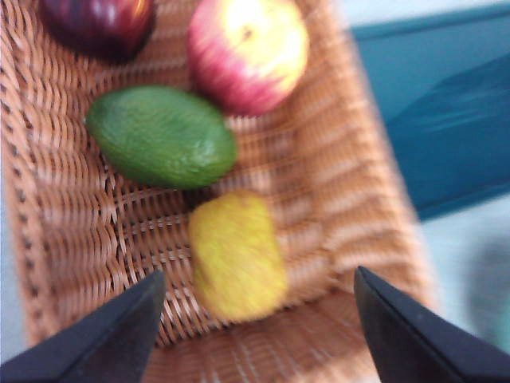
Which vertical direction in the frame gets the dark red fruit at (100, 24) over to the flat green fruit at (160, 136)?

down

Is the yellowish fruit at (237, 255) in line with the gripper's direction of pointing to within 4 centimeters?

yes

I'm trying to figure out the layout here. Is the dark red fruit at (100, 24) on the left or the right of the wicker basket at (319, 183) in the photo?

left

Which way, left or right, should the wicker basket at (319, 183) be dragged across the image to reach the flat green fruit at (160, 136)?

left

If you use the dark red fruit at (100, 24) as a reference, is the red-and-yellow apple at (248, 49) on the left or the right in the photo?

right

